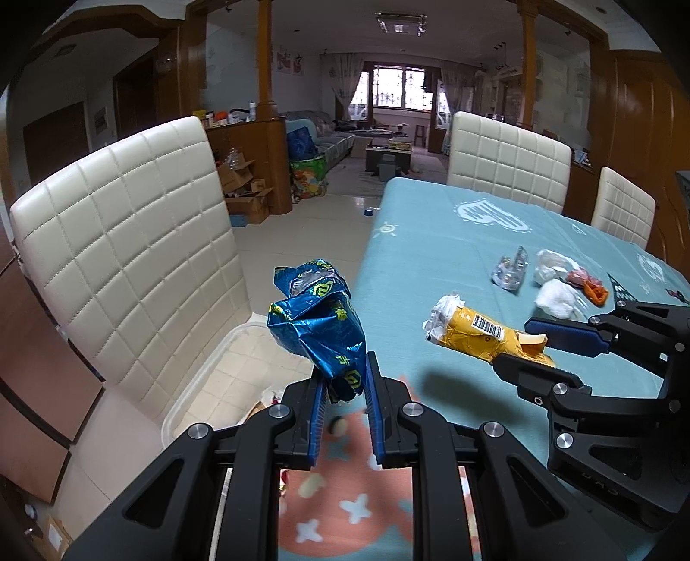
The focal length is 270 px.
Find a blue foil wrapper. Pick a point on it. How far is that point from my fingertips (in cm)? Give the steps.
Where the fingertips would meet: pixel (344, 362), depth ≈ 13.1 cm
Blue foil wrapper: pixel (317, 324), depth ≈ 9.9 cm
Ahead = object depth − fingertip depth = 9.9 − 13.1 = -3.2 cm
Right of the fingertips ≈ -1.0 cm
Down from the fingertips ≈ -2.3 cm
Distance = √(ahead² + right² + down²) = √((-3.2)² + (-1.0)² + (-2.3)²) = 4.1 cm
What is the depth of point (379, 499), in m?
0.121
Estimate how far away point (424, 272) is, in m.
0.293
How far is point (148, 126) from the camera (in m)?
1.992
